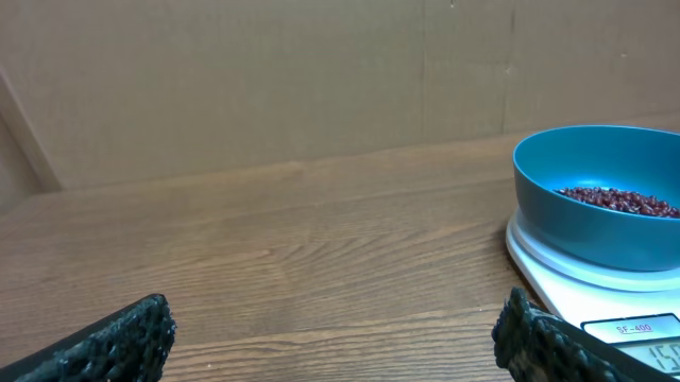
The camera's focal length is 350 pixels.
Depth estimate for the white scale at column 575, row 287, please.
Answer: About 27.7 cm from the camera.
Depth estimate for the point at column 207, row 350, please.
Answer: About 29.6 cm from the camera.
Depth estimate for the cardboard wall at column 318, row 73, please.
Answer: About 57.1 cm from the camera.
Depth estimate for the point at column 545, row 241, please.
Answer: About 29.5 cm from the camera.
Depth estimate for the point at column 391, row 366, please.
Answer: About 26.4 cm from the camera.
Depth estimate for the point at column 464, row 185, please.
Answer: About 48.5 cm from the camera.
